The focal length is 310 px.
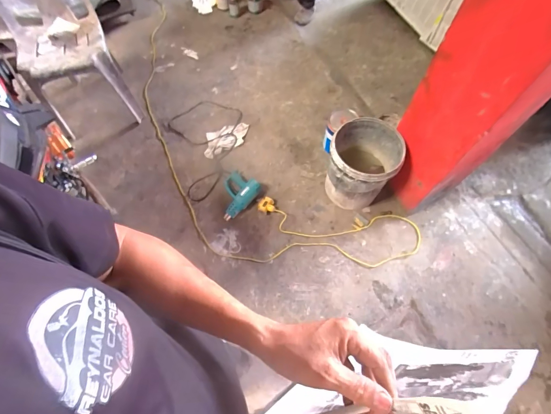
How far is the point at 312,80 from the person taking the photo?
1904 mm

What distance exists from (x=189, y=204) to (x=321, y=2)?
1.685 m

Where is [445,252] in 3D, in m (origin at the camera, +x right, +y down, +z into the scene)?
(0.789, 0.212, 1.423)

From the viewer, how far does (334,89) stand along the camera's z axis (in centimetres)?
187.4

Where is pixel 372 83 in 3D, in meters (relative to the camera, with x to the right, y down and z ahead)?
(0.615, -0.787, 1.954)

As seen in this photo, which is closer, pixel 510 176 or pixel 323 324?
pixel 323 324

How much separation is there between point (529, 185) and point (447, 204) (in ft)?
1.552

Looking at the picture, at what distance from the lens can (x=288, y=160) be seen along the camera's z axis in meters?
1.625

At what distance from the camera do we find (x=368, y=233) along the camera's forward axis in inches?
58.54

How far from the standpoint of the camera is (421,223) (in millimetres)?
1489

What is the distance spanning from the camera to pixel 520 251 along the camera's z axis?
1453 millimetres

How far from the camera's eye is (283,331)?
0.330 m

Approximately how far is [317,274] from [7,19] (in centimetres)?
175.7

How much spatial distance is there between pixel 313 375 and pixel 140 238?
26.7 cm

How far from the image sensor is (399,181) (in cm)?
142.0

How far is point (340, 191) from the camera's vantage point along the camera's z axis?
1439mm

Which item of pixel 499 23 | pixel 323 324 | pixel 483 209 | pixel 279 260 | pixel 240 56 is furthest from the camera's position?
pixel 240 56

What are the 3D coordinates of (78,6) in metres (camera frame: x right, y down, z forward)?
(-1.099, -1.117, 1.711)

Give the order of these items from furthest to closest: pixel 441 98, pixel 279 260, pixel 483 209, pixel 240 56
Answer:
pixel 240 56 > pixel 483 209 > pixel 279 260 > pixel 441 98

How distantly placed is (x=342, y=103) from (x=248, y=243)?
102.3 centimetres

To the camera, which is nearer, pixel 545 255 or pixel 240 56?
pixel 545 255

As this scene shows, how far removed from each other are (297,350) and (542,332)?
1506mm

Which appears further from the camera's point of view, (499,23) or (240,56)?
(240,56)
